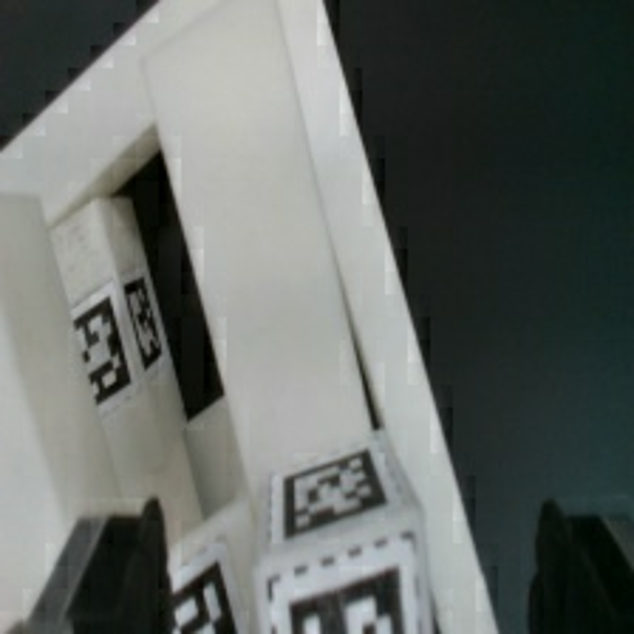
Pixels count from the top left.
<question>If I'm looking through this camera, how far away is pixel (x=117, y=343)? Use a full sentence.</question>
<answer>The distance from the camera to pixel (x=117, y=343) is 174 mm.</answer>
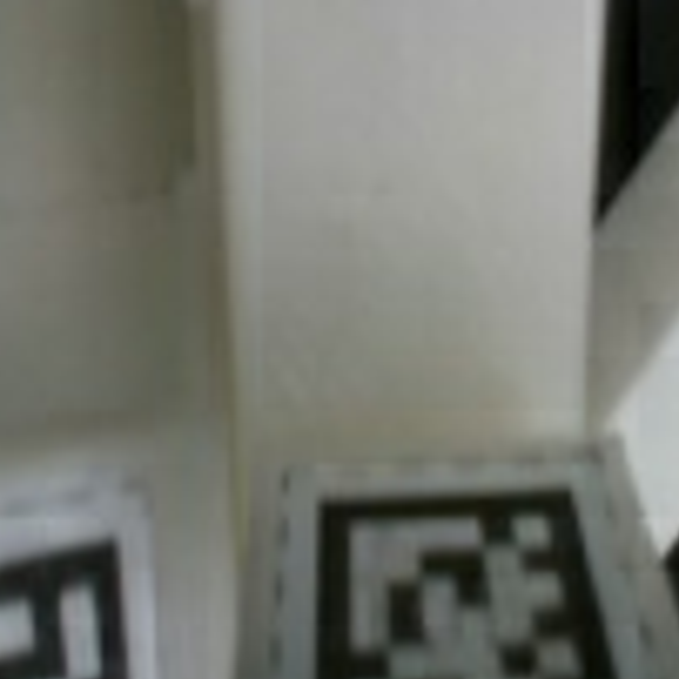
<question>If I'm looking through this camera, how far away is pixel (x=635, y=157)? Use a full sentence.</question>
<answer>The distance from the camera to pixel (x=635, y=157) is 197 mm.</answer>
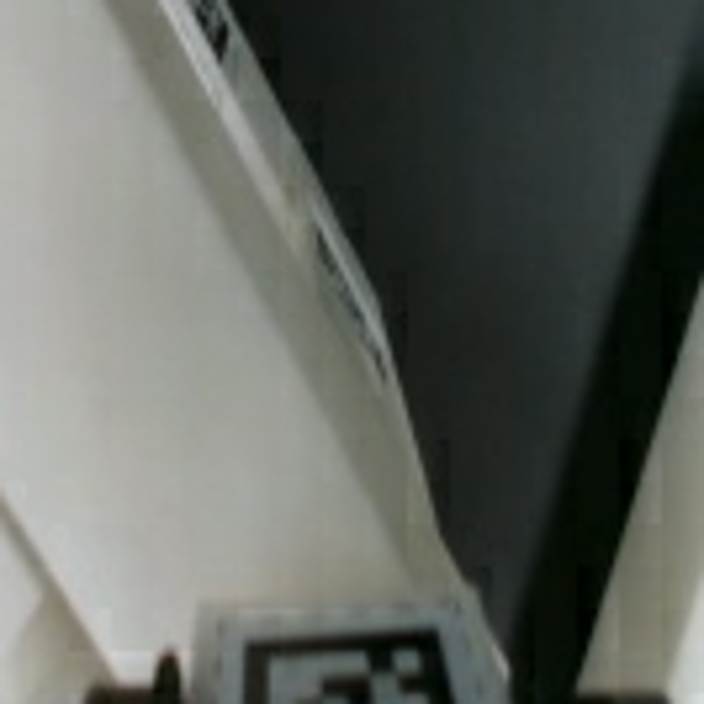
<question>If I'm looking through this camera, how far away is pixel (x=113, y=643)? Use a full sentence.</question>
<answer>The distance from the camera to pixel (x=113, y=643) is 98 mm.</answer>
